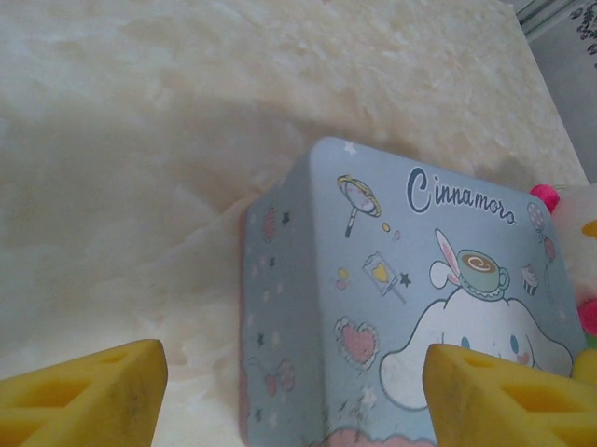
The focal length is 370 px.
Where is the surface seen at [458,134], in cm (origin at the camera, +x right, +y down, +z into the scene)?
(15.5, -8.6, 34.1)

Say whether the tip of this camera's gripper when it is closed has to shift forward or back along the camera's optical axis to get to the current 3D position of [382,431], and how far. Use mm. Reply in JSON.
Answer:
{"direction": "forward", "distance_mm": 24}

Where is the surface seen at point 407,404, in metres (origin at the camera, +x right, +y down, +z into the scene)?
(0.040, 0.062, 0.126)

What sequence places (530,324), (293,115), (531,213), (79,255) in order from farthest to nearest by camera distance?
1. (293,115)
2. (531,213)
3. (530,324)
4. (79,255)

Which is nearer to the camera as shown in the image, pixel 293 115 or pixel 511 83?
pixel 293 115

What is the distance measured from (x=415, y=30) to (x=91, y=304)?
1.211 feet

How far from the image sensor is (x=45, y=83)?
170 millimetres

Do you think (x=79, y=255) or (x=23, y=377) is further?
(x=79, y=255)

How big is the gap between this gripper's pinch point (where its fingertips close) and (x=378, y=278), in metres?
0.054

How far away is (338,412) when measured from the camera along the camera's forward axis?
0.112 m

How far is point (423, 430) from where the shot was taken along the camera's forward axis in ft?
0.414

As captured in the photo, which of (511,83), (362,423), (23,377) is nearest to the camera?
(23,377)

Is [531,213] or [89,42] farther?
[531,213]

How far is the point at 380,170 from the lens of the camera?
0.154 meters

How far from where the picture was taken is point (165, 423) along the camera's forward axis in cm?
15.4

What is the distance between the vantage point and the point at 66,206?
0.524 feet

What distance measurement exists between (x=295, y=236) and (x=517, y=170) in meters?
0.337

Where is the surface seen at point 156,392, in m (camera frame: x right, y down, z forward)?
(-0.033, 0.040, 0.088)

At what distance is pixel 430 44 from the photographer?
36.5 centimetres

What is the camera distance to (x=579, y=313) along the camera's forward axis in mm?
280

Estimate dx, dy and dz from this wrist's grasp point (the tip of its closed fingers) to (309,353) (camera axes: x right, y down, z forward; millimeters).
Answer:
(5, 8, 27)

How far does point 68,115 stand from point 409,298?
0.173 meters

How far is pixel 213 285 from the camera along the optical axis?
0.182 meters

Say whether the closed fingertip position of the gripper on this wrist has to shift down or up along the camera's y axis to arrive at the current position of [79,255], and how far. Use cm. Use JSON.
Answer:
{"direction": "up", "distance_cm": 2.2}

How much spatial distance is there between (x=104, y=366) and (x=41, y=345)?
9.0 cm

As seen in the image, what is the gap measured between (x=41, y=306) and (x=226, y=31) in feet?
0.629

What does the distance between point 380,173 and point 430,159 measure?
17.5 cm
